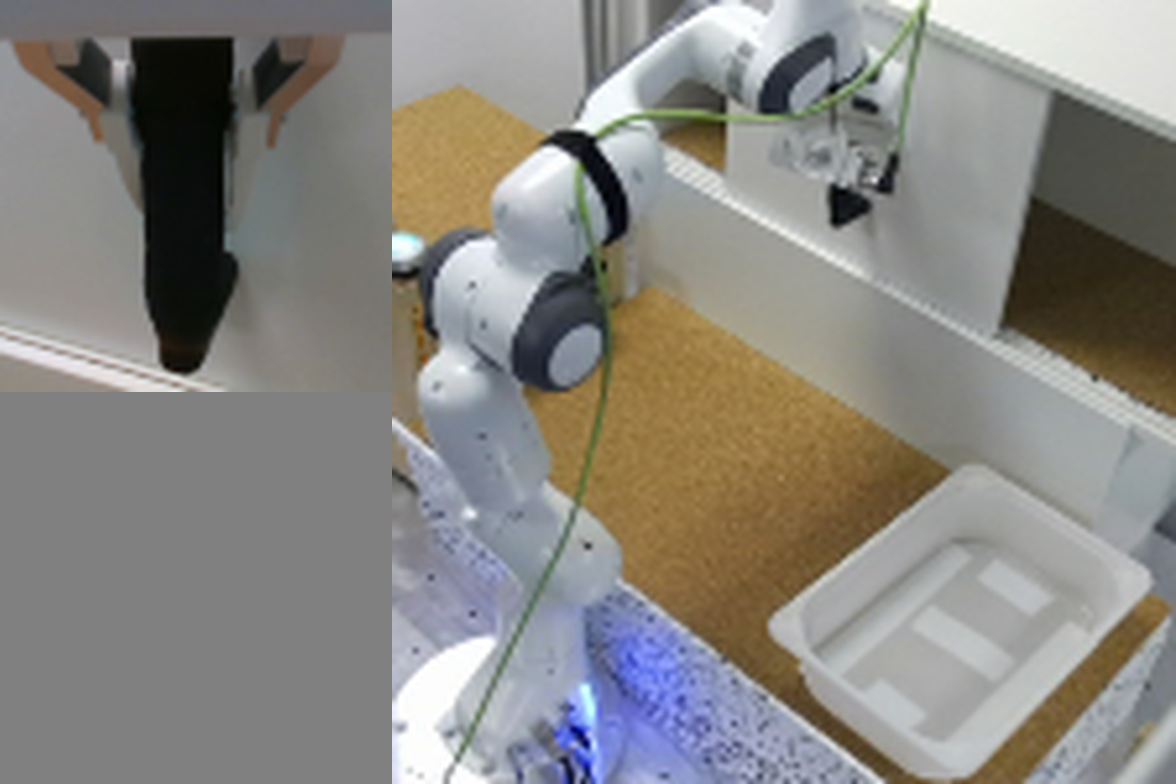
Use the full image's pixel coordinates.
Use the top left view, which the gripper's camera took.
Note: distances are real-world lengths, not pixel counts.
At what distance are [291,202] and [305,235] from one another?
0.022 metres

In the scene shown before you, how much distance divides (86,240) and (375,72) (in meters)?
0.194

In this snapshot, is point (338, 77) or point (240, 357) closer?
point (338, 77)

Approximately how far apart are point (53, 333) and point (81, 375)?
0.133 feet

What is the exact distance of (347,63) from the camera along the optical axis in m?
0.241

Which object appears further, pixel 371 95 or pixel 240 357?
pixel 240 357

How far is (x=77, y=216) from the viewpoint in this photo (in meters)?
0.305

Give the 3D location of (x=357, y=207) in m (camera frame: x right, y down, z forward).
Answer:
(0.085, 0.006, 0.267)

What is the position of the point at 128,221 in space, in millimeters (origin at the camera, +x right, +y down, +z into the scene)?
(-44, 15, 300)

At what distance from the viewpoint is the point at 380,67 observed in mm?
238

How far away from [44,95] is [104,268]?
0.373ft

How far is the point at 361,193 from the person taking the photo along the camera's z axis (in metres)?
0.263

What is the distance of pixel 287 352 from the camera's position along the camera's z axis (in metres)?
0.321

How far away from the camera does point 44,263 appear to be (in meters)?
0.325

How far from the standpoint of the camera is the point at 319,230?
27.5 centimetres

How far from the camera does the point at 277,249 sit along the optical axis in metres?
0.286

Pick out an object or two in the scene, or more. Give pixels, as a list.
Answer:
- dark handle [189,198]
